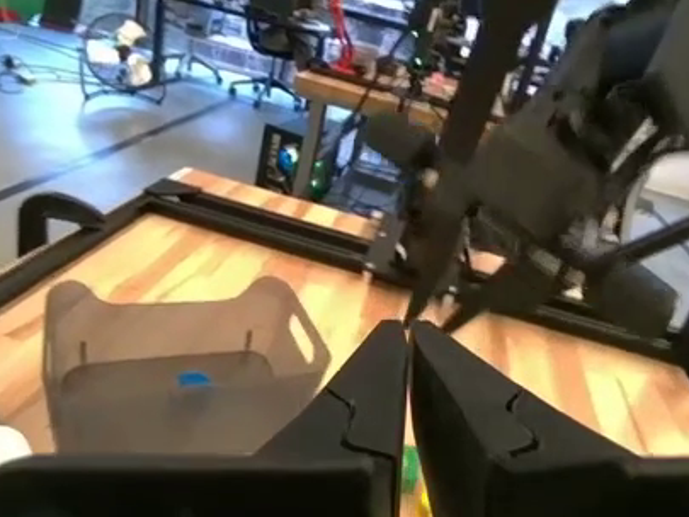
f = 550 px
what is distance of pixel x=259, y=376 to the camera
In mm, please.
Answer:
Pixel x=259, y=376 sits about 506 millimetres away.
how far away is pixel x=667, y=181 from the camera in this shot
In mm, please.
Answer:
4628 millimetres.
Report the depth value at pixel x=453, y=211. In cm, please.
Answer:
Around 30.2 centimetres.
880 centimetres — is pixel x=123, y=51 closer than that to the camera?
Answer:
Yes.
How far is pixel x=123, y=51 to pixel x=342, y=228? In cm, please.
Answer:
Just about 396.1 centimetres.
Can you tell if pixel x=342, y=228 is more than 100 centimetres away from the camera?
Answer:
No.
